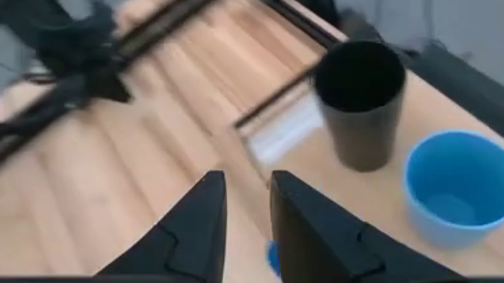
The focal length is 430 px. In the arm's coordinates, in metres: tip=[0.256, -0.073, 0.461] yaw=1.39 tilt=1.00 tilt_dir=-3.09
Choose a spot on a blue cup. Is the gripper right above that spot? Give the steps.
Blue cup: at (466, 188)
Going straight down, the gripper lands: below the image
Error right in the image: about 0.117 m
Error up in the image: about 0.113 m
Image right, in the arm's axes = (cos(yaw), sin(yaw)) = (cos(1.39), sin(1.39)) = (0.180, 0.984)
Image up, in the arm's axes = (-sin(yaw), cos(yaw)) = (-0.984, 0.180)
Move = error right * image right + error up * image up = 0.117 * (0.180, 0.984) + 0.113 * (-0.984, 0.180) = (-0.090, 0.135) m
Goal = tip + move = (0.256, -0.073) + (-0.090, 0.135) = (0.166, 0.062) m
Length of the move = sqrt((-0.090)^2 + 0.135^2) = 0.162 m
Lined up (within 0.02 m)? 0.162 >= 0.02, so no
